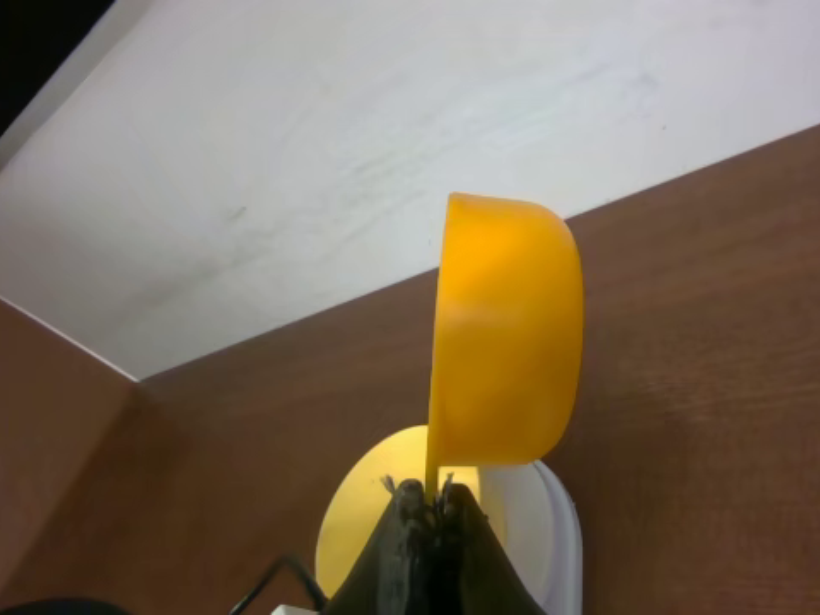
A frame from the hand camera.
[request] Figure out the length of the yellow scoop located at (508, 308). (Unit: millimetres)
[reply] I'd guess 50 mm.
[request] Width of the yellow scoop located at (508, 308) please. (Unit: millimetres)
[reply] roughly 26 mm
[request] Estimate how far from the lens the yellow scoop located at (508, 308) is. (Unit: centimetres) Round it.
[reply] Somewhere near 9 cm.
